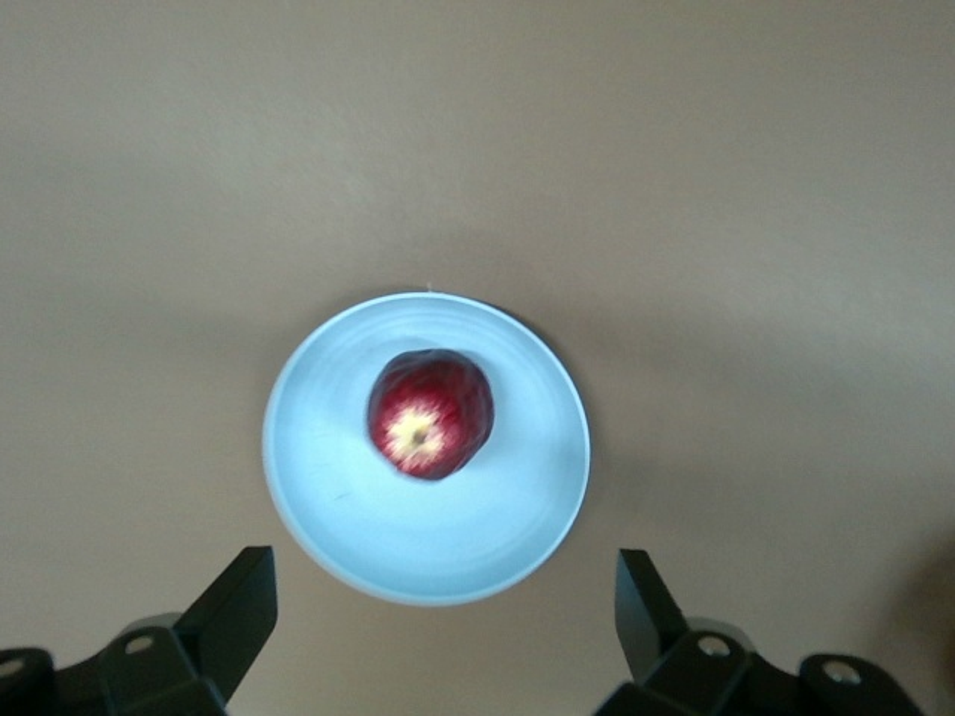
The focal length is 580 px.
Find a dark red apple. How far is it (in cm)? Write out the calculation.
Position in the image: (429, 406)
Edge pixels: (384, 456), (475, 365)
Apparent span = √((475 − 384)² + (456 − 365)²) = 129 px
Actual span ≈ 6.9 cm
Depth = focal length × actual span / apparent span = 580 × 6.9 / 129 = 31.0 cm
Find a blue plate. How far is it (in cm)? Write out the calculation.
Position in the image: (409, 540)
Edge pixels: (264, 448), (588, 448)
Apparent span = 588 − 264 = 324 px
Actual span ≈ 19.8 cm
Depth = focal length × actual span / apparent span = 580 × 19.8 / 324 = 35.4 cm
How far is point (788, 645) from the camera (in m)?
0.397
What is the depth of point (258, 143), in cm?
34.4
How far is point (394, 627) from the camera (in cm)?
40.7
